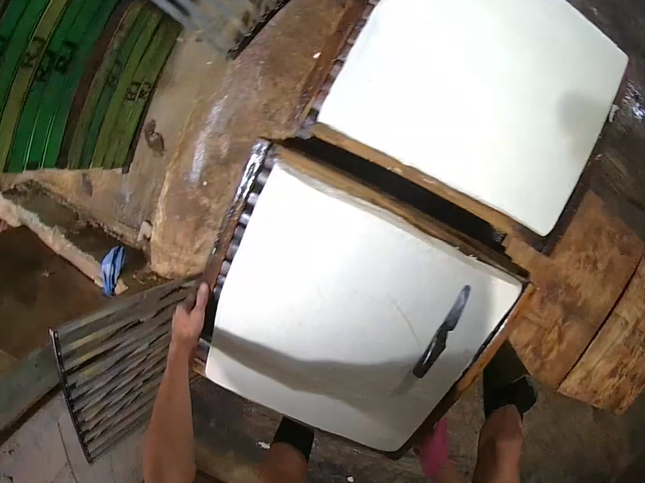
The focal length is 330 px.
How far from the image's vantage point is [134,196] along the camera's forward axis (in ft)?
3.033

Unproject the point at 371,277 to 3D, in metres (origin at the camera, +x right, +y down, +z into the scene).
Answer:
(0.079, 0.058, 0.528)

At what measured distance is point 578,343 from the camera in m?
0.812

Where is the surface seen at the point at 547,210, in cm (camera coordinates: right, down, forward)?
(40.7, -6.2, 49.7)

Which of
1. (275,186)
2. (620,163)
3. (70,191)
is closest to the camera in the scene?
(275,186)

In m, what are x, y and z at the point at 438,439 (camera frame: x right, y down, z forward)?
(0.235, 0.418, 0.567)

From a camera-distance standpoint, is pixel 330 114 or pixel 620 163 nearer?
pixel 330 114

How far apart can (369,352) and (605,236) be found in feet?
2.687

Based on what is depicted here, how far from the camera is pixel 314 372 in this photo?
0.584 metres

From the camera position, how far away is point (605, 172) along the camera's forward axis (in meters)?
0.694

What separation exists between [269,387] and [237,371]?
7.3 centimetres

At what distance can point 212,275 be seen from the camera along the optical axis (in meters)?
0.598

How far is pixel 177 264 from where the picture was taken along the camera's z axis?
0.903 metres

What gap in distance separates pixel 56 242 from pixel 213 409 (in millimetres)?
840

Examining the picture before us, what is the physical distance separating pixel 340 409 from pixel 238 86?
0.793 meters

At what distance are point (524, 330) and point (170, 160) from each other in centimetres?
117.6

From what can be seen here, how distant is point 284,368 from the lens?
1.934 ft

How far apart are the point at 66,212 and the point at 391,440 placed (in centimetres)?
127.7

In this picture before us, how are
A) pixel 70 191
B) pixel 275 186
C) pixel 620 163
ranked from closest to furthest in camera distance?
pixel 275 186
pixel 620 163
pixel 70 191

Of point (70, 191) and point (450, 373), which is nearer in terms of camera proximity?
point (450, 373)

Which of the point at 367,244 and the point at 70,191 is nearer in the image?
the point at 367,244

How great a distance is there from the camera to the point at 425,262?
50.8 centimetres

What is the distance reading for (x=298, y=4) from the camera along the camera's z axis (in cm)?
69.6
